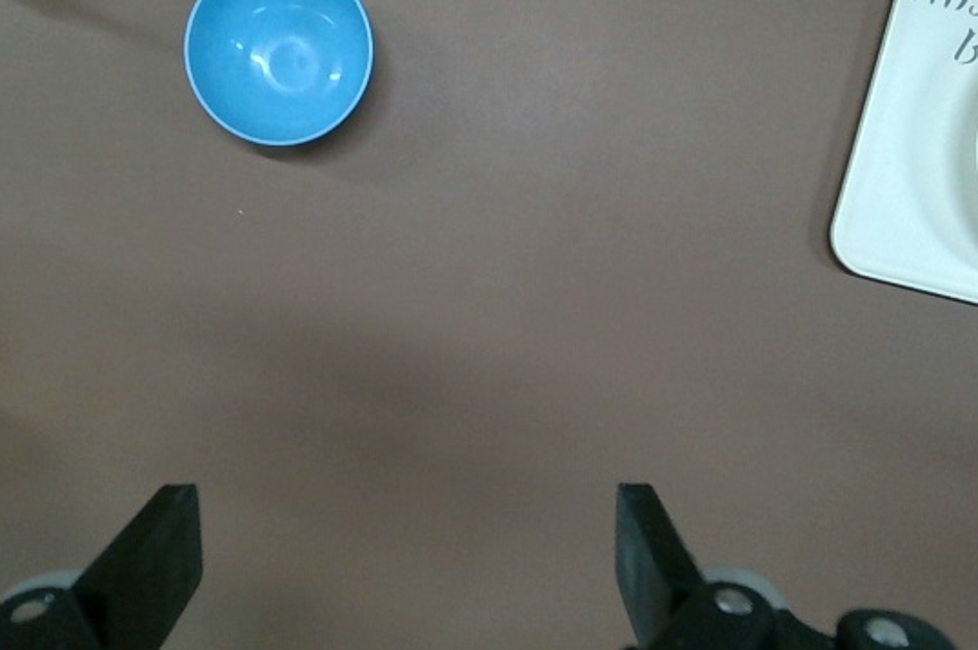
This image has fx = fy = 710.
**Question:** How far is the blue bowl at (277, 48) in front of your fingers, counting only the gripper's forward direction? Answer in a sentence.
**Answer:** For the fingertips to be even with the blue bowl at (277, 48), the arm must advance 388 millimeters.

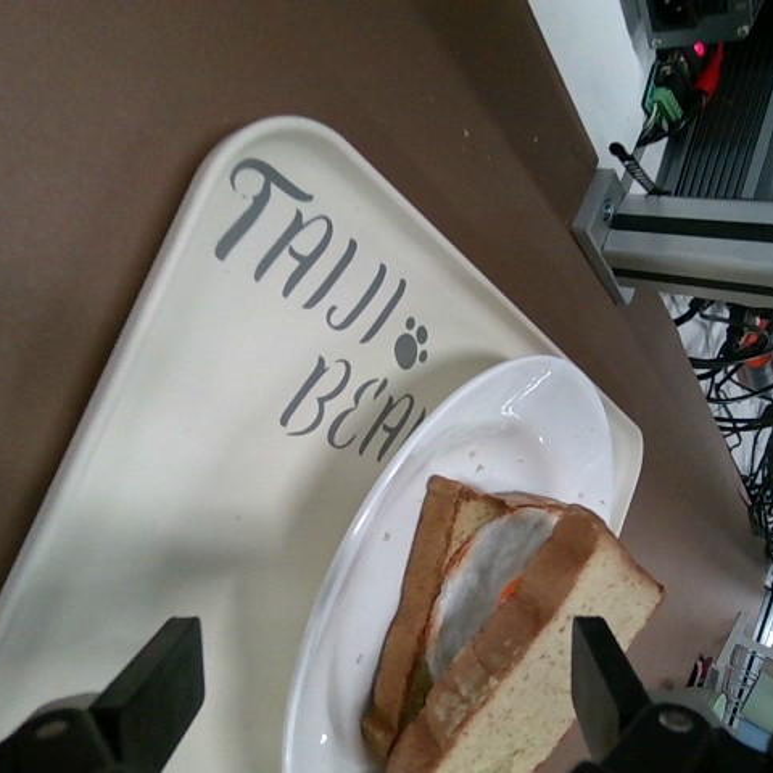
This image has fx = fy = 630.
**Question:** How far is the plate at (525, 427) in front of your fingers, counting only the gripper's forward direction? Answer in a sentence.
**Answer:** For the fingertips to be even with the plate at (525, 427), the arm must advance 141 millimeters.

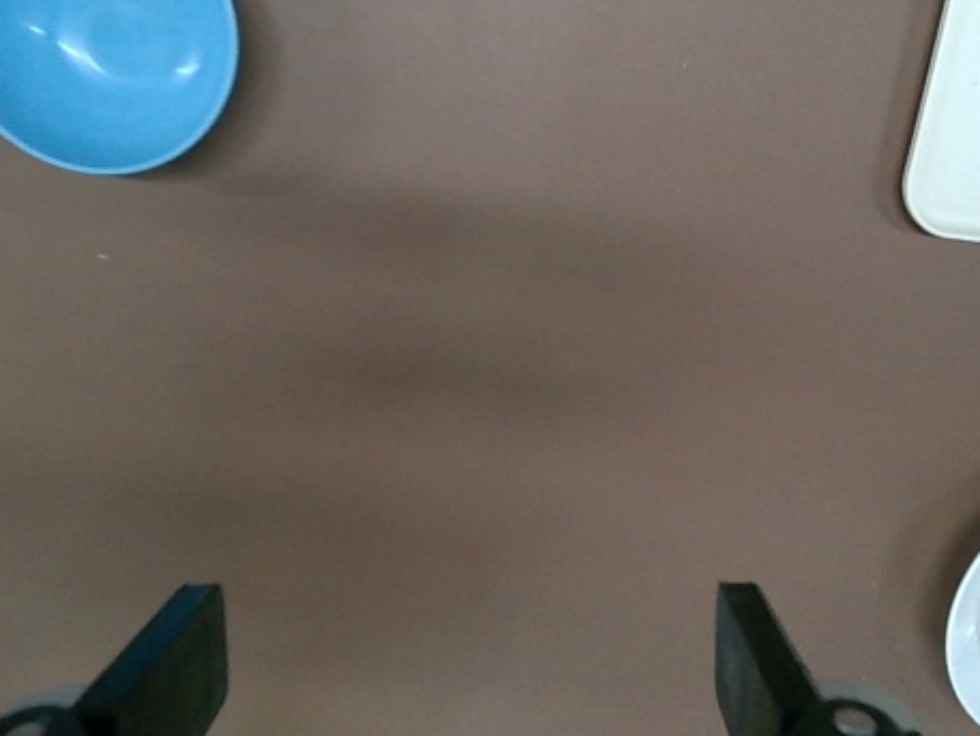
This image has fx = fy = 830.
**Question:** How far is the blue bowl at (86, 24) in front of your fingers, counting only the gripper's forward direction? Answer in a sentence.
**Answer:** For the fingertips to be even with the blue bowl at (86, 24), the arm must advance 275 millimeters.

